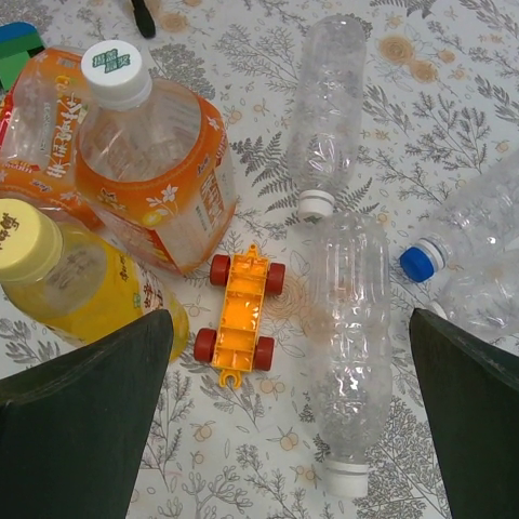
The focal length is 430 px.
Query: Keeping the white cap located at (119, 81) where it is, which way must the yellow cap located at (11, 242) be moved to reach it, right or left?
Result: right
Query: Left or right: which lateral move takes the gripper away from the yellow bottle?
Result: right
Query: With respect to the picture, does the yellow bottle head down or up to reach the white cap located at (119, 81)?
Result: up
